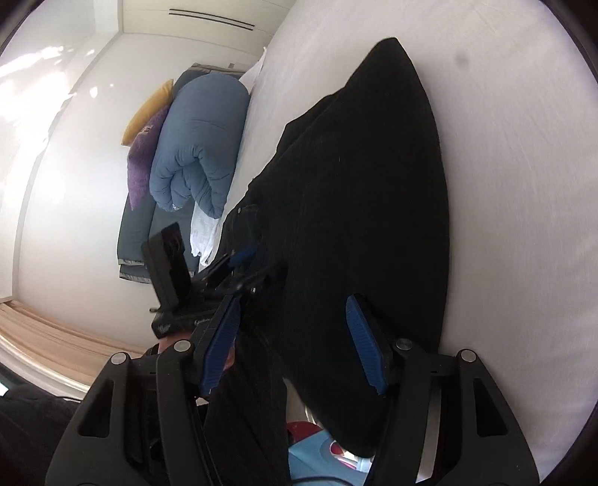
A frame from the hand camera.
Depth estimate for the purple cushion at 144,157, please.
99.8 cm.
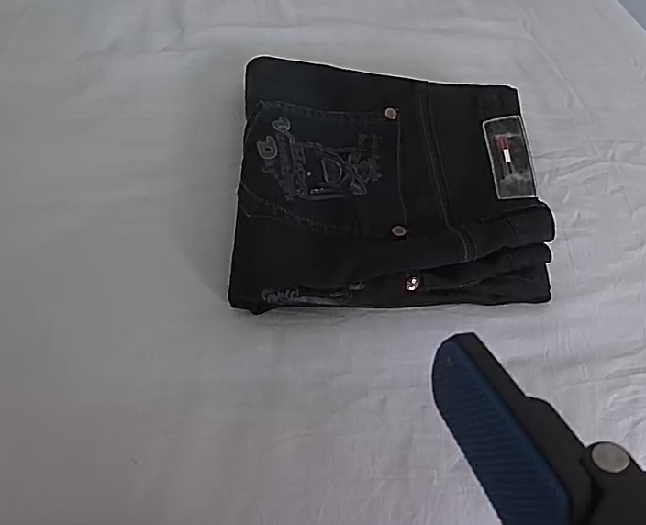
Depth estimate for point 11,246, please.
41.9 cm.
